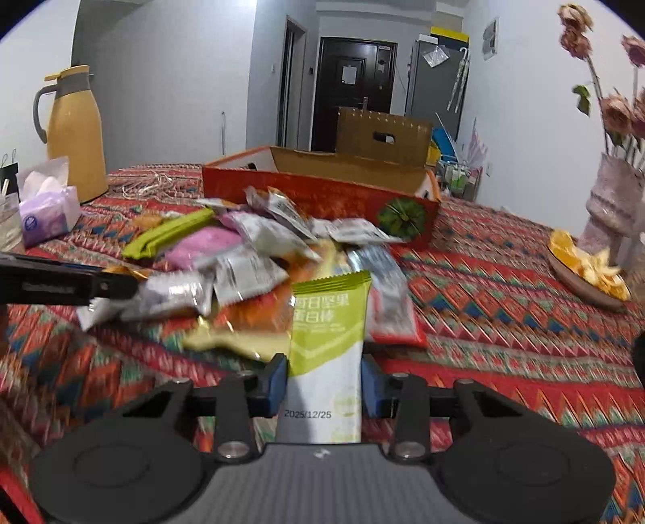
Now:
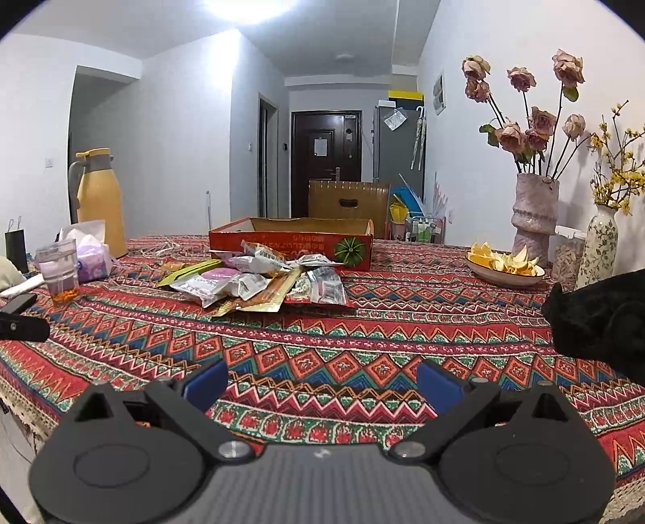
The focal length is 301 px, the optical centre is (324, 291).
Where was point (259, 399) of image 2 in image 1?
out of view
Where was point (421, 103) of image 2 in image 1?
[466, 45]
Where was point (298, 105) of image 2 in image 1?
[329, 30]
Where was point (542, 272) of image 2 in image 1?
[629, 293]
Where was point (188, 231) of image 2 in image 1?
[199, 153]
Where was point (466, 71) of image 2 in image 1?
[565, 18]
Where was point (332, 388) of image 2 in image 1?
out of view
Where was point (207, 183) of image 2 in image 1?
[222, 103]
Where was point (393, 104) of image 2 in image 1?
[435, 40]
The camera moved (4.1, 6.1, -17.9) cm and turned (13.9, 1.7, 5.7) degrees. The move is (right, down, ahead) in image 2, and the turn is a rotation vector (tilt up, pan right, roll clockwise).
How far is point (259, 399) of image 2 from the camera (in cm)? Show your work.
Match in image 1: out of view, so can't triangulate
Depth ≈ 22.9 cm
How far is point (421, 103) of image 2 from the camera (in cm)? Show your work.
Match in image 1: (466, 45)
Lens distortion: too large to triangulate
Depth ≈ 269.8 cm
